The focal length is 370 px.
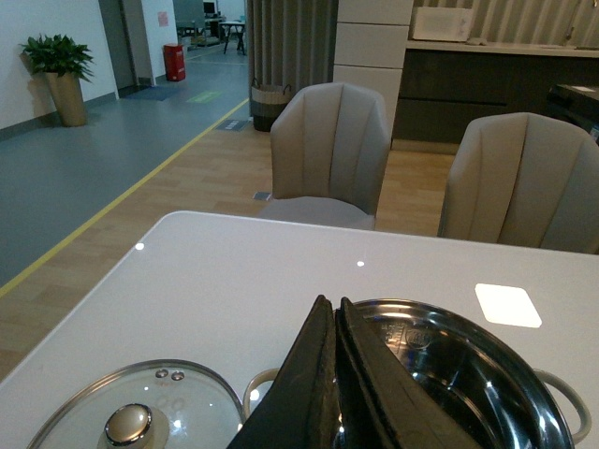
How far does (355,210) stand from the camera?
4.992 ft

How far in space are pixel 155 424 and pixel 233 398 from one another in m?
0.092

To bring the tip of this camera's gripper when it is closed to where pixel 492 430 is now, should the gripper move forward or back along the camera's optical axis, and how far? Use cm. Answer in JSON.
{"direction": "forward", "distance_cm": 25.6}

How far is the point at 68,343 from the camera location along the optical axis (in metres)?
0.541

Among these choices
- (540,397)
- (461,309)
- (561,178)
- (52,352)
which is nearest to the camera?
(540,397)

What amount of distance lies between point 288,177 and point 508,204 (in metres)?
0.822

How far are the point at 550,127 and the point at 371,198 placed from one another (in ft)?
2.042

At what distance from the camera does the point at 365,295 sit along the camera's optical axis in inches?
25.63

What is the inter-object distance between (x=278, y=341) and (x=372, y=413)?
1.663ft

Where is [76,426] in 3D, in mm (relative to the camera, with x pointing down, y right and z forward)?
(228, -258, 430)

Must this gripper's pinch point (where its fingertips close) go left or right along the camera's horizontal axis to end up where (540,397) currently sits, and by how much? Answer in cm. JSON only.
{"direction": "right", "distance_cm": 20.4}

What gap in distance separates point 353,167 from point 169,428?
1.252 m

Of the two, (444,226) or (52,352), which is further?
(444,226)

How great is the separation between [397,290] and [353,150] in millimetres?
936

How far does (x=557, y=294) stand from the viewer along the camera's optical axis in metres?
0.666

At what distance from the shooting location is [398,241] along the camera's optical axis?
797mm

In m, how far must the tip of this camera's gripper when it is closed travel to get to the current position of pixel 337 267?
0.622

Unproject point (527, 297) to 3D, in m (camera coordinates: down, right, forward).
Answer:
(0.121, 0.405, 0.656)

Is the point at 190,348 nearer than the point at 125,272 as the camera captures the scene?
Yes

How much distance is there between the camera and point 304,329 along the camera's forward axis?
84 mm

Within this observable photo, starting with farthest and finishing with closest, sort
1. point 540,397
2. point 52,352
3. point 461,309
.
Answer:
1. point 461,309
2. point 52,352
3. point 540,397

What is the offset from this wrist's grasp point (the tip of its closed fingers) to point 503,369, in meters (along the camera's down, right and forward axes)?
(0.114, 0.190, 0.259)

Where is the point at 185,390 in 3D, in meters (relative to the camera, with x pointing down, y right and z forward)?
(0.202, -0.142, 0.468)

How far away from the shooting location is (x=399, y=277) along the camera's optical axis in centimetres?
69.7

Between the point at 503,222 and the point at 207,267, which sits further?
the point at 503,222

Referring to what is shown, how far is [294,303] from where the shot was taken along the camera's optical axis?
627mm

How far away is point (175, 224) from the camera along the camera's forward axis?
0.837m
